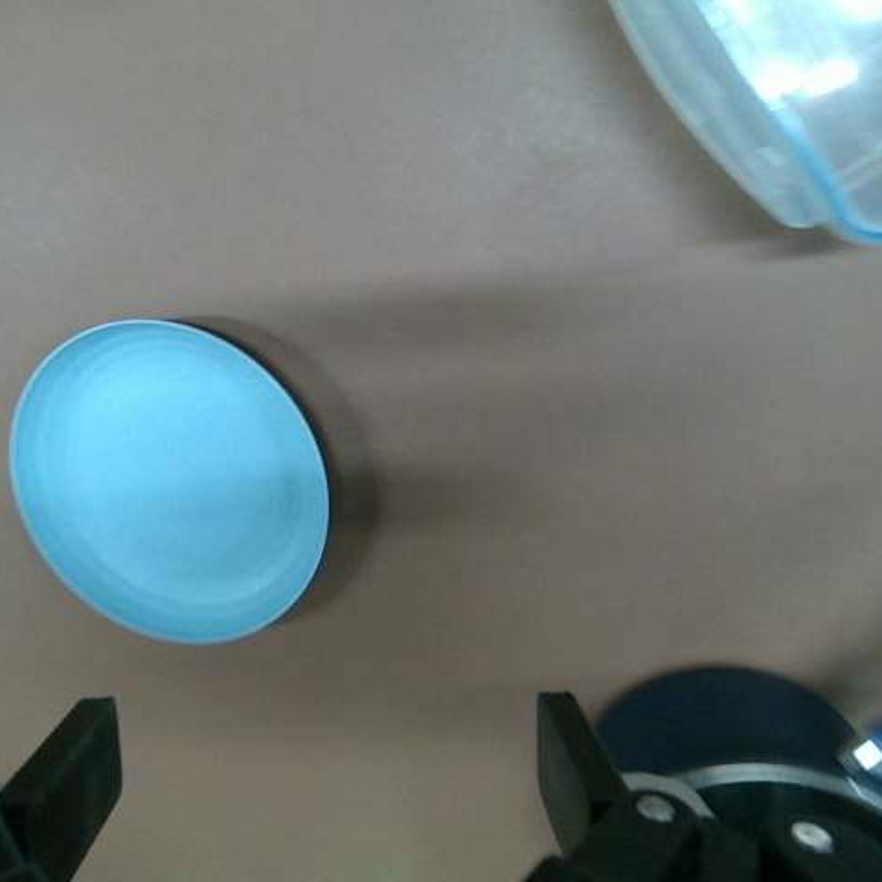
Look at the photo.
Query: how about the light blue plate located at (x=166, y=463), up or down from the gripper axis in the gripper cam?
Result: up
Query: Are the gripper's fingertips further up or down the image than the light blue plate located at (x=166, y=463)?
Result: down
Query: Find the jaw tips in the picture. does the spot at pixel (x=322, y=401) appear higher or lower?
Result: higher
